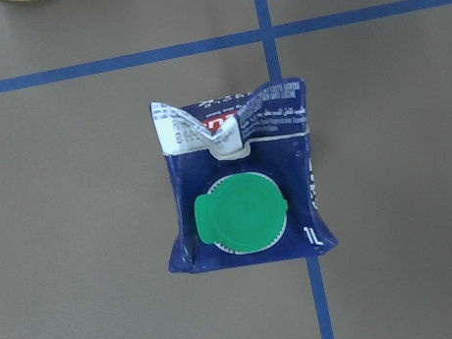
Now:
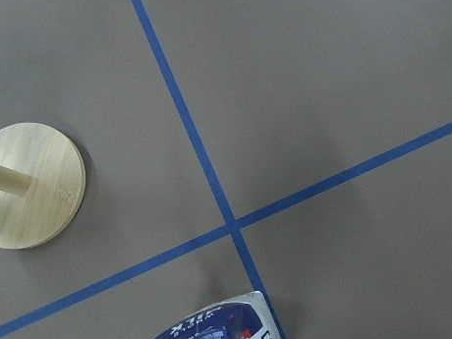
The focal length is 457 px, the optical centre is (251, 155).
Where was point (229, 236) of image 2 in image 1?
[261, 43]
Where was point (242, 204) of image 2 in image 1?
[283, 10]
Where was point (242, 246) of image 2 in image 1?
[273, 58]
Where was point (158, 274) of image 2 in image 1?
[169, 68]
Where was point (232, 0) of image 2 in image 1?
out of view
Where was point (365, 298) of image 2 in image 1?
[395, 144]
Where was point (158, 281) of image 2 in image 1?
[168, 75]
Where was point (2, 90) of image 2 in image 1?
out of view
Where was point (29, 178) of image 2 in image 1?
out of view
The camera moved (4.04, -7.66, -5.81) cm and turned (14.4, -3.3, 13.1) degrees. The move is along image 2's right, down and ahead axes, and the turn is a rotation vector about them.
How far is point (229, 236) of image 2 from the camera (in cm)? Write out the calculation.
Match in image 1: (261, 43)
Lens distortion: small
With the camera's turn undone = (261, 43) rotated by (-14.4, 3.3, -13.1) degrees = (275, 157)
Disparity in y = 157 - 236 = -79 px
Pixels from centre = 157 - 155 = 2 px
Depth = (focal length * move down - pixels from centre * move ahead) / disparity = (457 * (-7.66) - 2 * (-5.81)) / (-79) = (-3500.62 - (-11.62)) / (-79) = -3489 / (-79) = 44.2 cm
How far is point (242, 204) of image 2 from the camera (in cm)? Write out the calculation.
Match in image 1: (283, 10)
Lens distortion: small
With the camera's turn undone = (283, 10) rotated by (-14.4, 3.3, -13.1) degrees = (288, 122)
Disparity in y = 122 - 204 = -82 px
Pixels from centre = 122 - 155 = -33 px
Depth = (focal length * move down - pixels from centre * move ahead) / disparity = (457 * (-7.66) - (-33) * (-5.81)) / (-82) = (-3500.62 - 191.73) / (-82) = -3692.35 / (-82) = 45.0 cm
